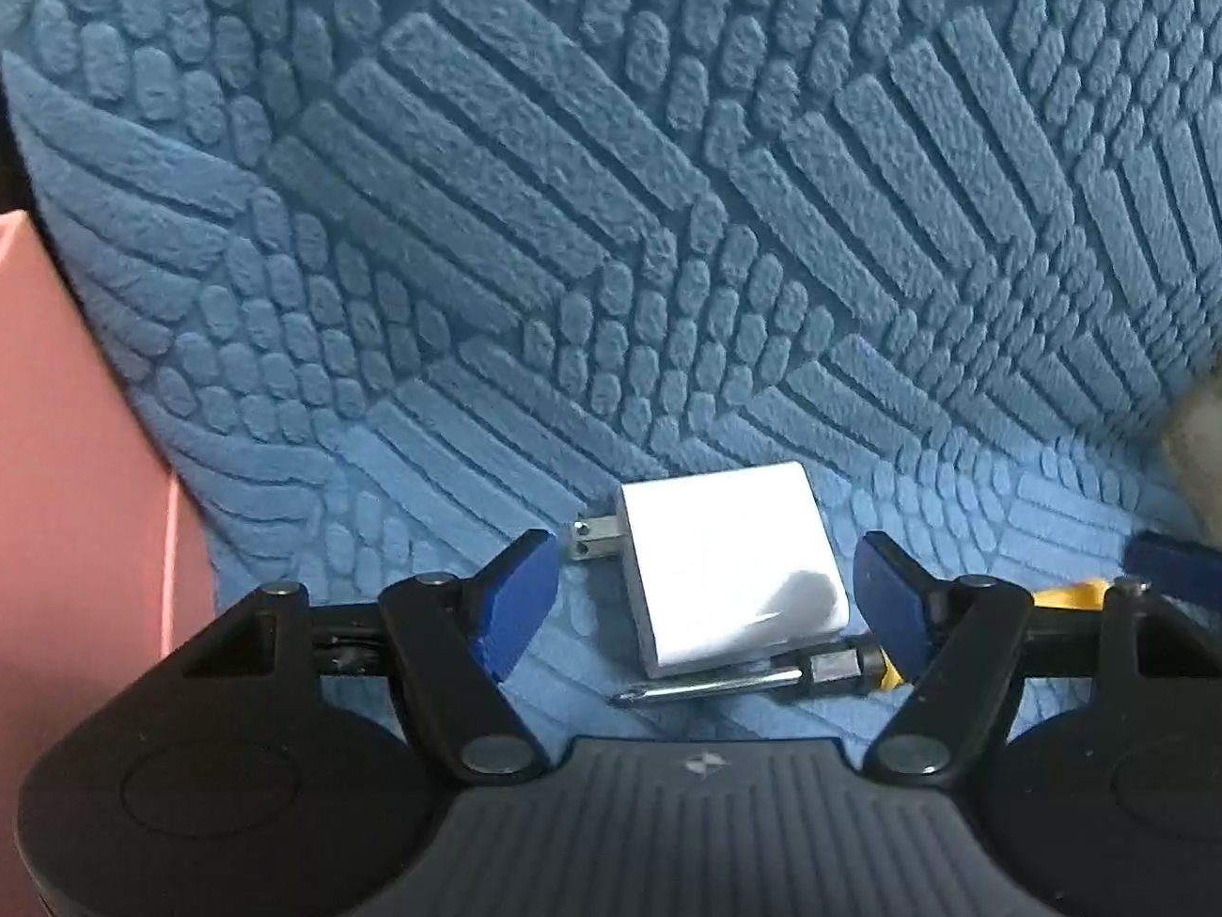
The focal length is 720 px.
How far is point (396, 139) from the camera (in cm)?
11.9
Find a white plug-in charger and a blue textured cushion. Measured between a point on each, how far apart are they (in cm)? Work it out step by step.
White plug-in charger: at (728, 557), depth ≈ 18.8 cm
Blue textured cushion: at (482, 158), depth ≈ 12.7 cm
Difference in the image plane ≈ 10.2 cm
Depth difference = 18.8 - 12.7 = 6.1 cm
Total distance = √(difference in the image plane² + depth difference²) = √(10.2² + 6.1²) = 11.9 cm
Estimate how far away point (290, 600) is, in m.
0.082
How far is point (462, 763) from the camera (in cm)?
5.8
